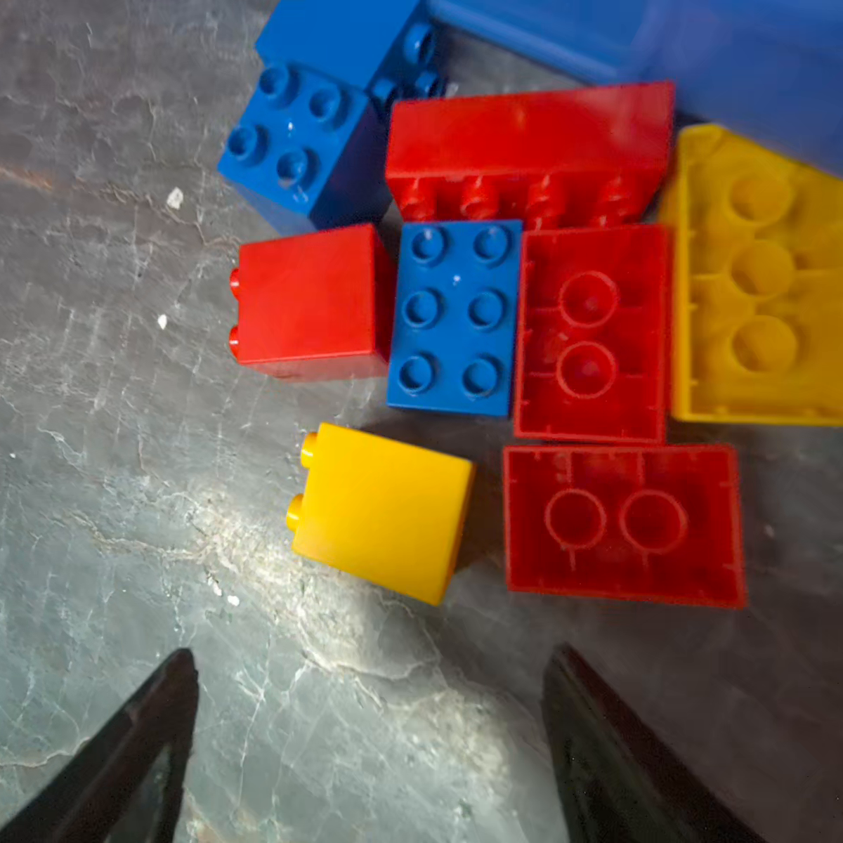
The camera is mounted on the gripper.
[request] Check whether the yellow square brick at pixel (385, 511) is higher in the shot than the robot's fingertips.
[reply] yes
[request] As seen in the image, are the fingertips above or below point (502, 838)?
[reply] above
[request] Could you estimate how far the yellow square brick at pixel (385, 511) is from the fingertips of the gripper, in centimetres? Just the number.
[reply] 3.4
